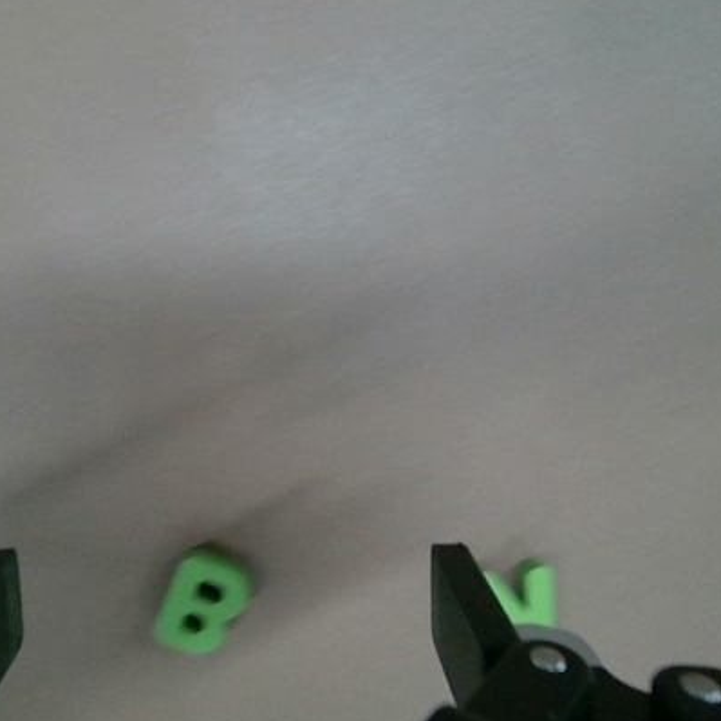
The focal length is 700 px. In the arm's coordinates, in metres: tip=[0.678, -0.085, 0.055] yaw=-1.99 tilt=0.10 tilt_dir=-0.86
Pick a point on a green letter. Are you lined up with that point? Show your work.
Green letter: at (210, 589)
Going straight down, the gripper lands at: (230, 479)
Error right in the image ≈ -0.007 m
Error up in the image ≈ -0.037 m
Image right, in the arm's axes = (cos(yaw), sin(yaw)) = (cos(-1.99), sin(-1.99)) = (-0.407, -0.913)
Image up, in the arm's axes = (-sin(yaw), cos(yaw)) = (0.913, -0.407)
Move = error right × image right + error up × image up = -0.007 × (-0.407, -0.913) + (-0.037) × (0.913, -0.407) = (-0.031, 0.021) m
New position = tip + move = (0.678, -0.085) + (-0.031, 0.021) = (0.647, -0.064) m
Length of the move = √((-0.031)² + 0.021²) = 0.037 m
Lined up (within 0.02 m)? 0.037 ≥ 0.02, so no
